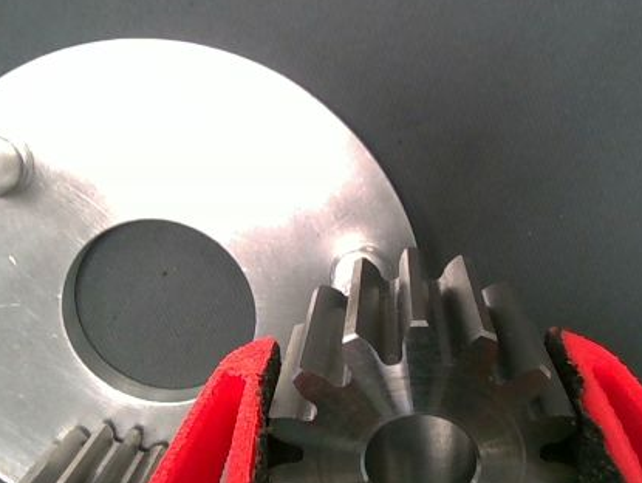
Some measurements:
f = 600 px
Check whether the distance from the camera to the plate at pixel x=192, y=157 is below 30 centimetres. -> Yes
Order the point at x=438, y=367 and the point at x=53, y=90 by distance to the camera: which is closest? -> The point at x=438, y=367
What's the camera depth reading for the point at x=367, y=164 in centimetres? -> Around 14.0 centimetres
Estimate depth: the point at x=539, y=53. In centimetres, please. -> Around 13.9 centimetres
